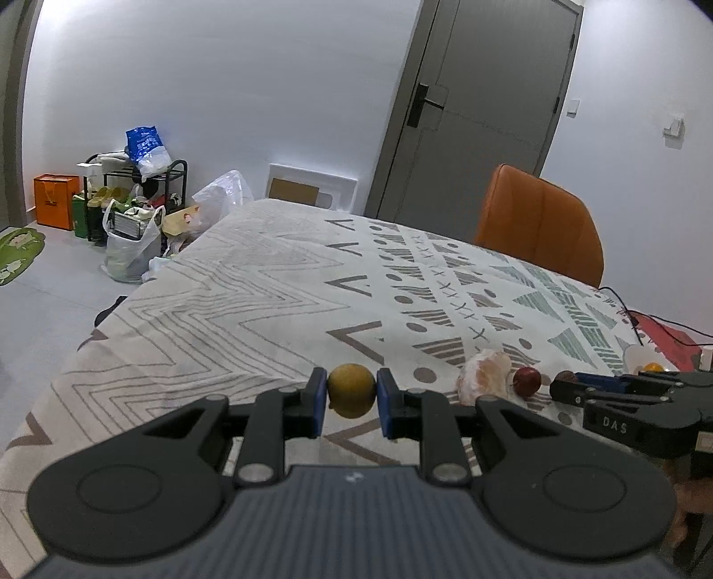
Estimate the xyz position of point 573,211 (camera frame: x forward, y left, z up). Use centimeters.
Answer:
(77.8, -63.1, 24.6)

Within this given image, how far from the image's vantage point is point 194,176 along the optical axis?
1581mm

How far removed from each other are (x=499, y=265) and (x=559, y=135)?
152.1cm

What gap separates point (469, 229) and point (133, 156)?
184.7 cm

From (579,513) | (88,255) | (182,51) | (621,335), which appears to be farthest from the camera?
(88,255)

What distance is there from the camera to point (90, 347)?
0.543ft

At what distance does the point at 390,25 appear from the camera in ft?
3.93

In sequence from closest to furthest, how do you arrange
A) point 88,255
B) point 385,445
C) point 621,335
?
point 385,445 → point 621,335 → point 88,255

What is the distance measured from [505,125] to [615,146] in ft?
2.05

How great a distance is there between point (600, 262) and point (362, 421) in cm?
92.7

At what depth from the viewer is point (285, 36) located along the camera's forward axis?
1226mm

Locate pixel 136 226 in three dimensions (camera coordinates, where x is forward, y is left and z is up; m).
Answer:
(1.265, 0.999, 0.324)

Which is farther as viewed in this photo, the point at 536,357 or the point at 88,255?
the point at 88,255

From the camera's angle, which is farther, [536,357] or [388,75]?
[388,75]

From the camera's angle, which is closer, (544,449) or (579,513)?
(579,513)

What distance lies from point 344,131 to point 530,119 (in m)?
1.02

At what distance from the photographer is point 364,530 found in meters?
0.04

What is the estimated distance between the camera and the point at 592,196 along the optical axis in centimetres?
114.8

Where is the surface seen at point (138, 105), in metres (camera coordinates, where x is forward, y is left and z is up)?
(1.337, 1.208, 1.077)

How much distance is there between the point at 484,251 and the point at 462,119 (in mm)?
1291

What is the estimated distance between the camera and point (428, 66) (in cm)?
131.1

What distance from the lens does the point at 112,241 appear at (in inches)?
50.37

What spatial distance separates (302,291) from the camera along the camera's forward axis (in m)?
0.29
